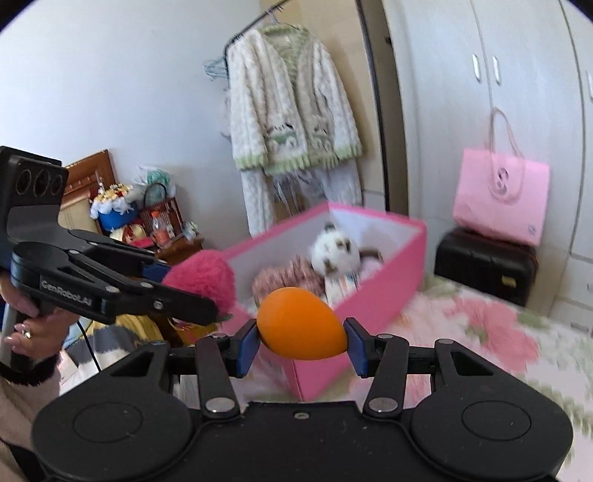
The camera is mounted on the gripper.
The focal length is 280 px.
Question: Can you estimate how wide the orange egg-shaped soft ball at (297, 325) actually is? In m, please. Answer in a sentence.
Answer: The breadth of the orange egg-shaped soft ball at (297, 325) is about 0.042 metres.

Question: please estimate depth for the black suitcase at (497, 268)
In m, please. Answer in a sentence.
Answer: The camera is separated from the black suitcase at (497, 268) by 0.683 metres.

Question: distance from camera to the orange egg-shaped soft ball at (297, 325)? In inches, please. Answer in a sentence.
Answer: The orange egg-shaped soft ball at (297, 325) appears at a camera distance of 5.1 inches.

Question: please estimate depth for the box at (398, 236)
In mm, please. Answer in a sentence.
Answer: The camera sees the box at (398, 236) at a depth of 428 millimetres.

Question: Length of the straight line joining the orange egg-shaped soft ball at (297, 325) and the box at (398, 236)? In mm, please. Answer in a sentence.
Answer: Going straight from the orange egg-shaped soft ball at (297, 325) to the box at (398, 236) covers 346 millimetres.

